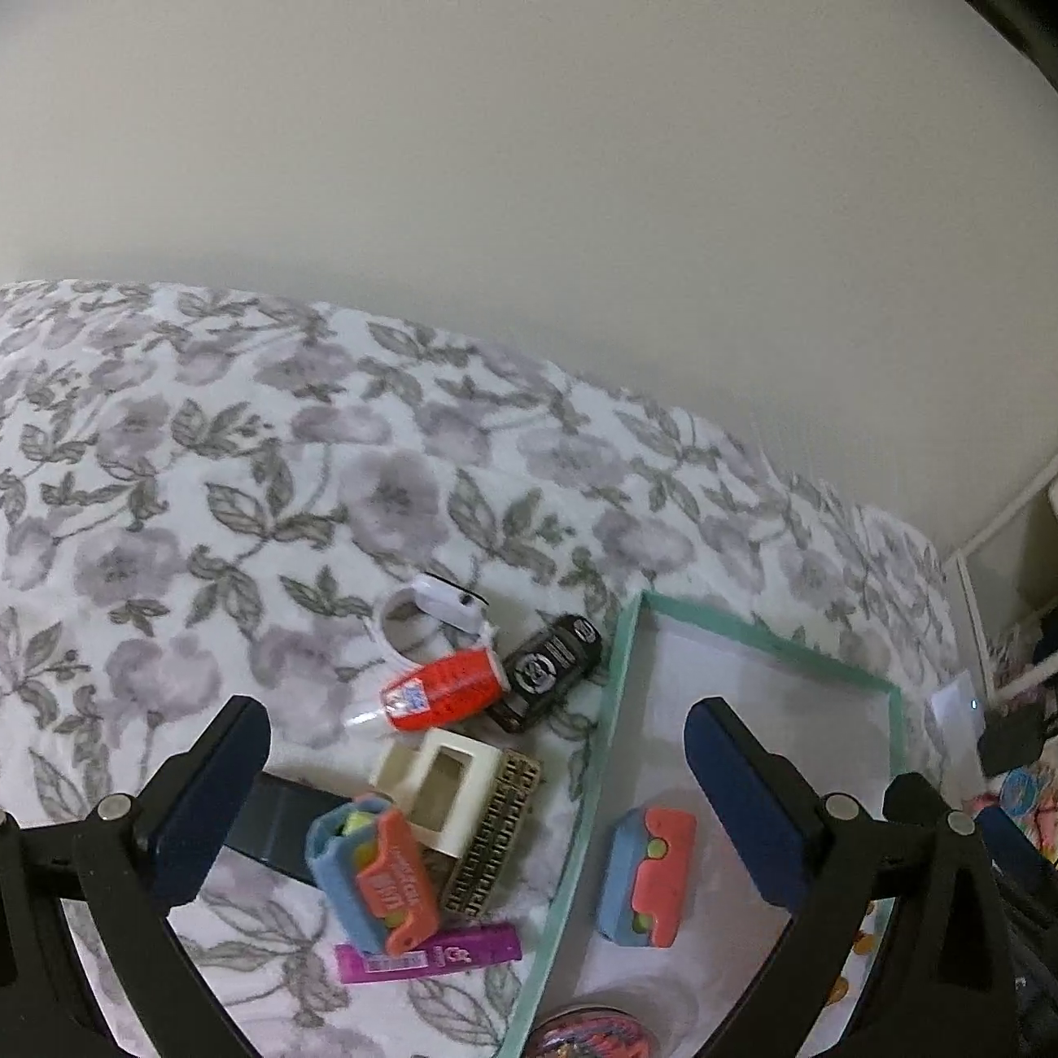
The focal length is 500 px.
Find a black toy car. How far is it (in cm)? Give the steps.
Pixel: (546, 672)
Edge pixels: (517, 647), (564, 696)
Size in the image = √((564 − 517)² + (696 − 647)²) = 68 px
Actual size ≈ 3.3 cm
Depth = focal length × actual size / size in the image = 500 × 3.3 / 68 = 24.3 cm
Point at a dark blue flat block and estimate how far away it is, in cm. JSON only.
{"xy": [280, 823], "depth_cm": 17.0}
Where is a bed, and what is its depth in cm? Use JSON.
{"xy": [150, 489], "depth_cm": 26.8}
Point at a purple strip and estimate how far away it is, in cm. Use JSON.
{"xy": [430, 961], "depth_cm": 16.2}
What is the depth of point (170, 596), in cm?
23.8
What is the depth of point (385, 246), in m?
0.351
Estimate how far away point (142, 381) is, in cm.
31.7
